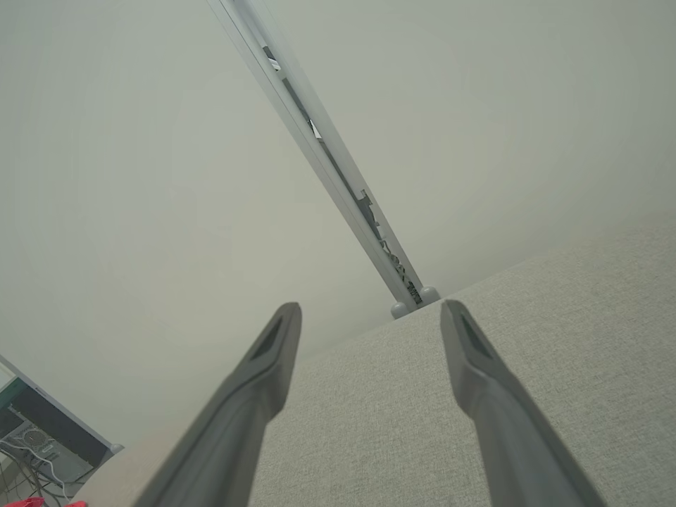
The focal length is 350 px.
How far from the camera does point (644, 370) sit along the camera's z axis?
0.752ft

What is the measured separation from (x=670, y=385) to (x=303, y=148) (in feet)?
2.082

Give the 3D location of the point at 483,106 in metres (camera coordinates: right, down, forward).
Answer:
(0.262, -0.264, 0.626)

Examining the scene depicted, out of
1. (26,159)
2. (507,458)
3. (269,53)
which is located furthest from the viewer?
(26,159)

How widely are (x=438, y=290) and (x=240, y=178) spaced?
0.485 meters

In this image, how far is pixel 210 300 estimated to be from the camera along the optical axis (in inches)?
32.66

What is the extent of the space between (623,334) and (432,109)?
504mm

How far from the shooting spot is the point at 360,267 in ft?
2.531

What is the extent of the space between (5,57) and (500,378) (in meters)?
0.944

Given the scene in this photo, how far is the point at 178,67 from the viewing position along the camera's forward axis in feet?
2.163

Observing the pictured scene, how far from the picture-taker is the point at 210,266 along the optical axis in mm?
799

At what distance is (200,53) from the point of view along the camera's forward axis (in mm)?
647

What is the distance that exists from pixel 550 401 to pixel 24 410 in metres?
1.962

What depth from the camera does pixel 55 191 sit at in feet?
2.491

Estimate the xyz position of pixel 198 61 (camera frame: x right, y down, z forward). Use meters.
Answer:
(-0.243, -0.335, 0.653)

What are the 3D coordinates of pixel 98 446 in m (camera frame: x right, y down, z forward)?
(-1.125, 0.906, 1.627)

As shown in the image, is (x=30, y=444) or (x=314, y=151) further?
(x=30, y=444)

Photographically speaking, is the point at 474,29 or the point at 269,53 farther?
the point at 269,53

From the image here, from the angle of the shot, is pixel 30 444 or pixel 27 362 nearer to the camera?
pixel 27 362

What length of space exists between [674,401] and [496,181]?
1.758 feet

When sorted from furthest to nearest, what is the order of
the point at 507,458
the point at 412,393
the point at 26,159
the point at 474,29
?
the point at 26,159
the point at 474,29
the point at 412,393
the point at 507,458

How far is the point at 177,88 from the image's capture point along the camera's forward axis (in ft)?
2.206

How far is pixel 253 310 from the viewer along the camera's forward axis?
32.63 inches
